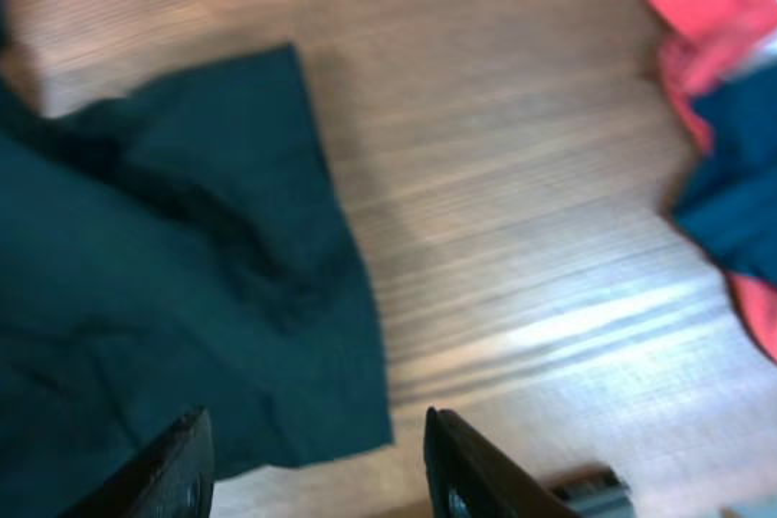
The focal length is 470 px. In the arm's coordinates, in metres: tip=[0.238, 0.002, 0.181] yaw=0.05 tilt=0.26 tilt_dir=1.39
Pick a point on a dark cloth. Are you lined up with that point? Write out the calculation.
Dark cloth: at (734, 207)
Spot straight below the gripper: (311, 264)
Offset right in the image: about 0.242 m
Offset up in the image: about 0.035 m
Image right, in the arm's axes = (cos(yaw), sin(yaw)) = (cos(0.05), sin(0.05)) = (0.999, 0.050)
Image up, in the arm's axes = (-sin(yaw), cos(yaw)) = (-0.050, 0.999)
Move = offset right * image right + offset up * image up = 0.242 * (0.999, 0.050) + 0.035 * (-0.050, 0.999) = (0.240, 0.047) m
Goal = tip + move = (0.238, 0.002) + (0.240, 0.047) = (0.478, 0.049) m
Distance to move = sqrt(0.240^2 + 0.047^2) = 0.245 m
Lined up (within 0.02 m)? 0.245 >= 0.02, so no
